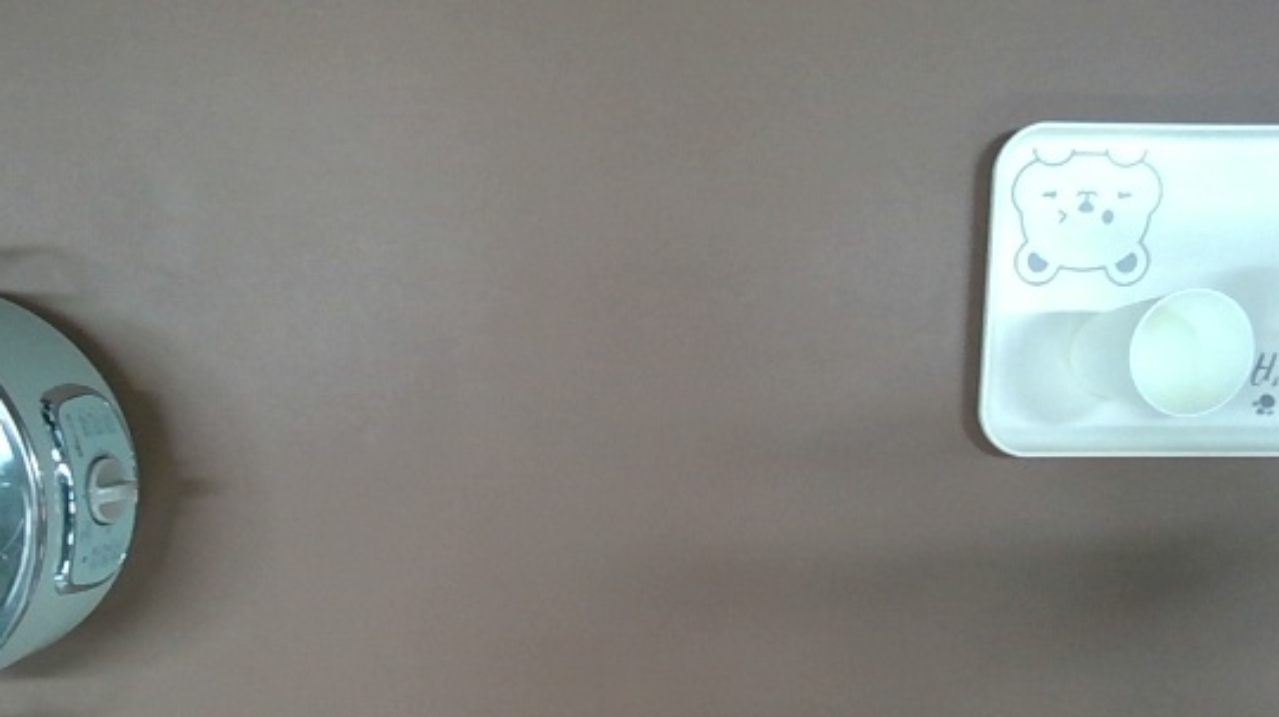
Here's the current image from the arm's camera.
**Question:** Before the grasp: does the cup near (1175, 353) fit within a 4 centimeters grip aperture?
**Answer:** nope

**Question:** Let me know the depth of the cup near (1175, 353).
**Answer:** around 21.3 inches

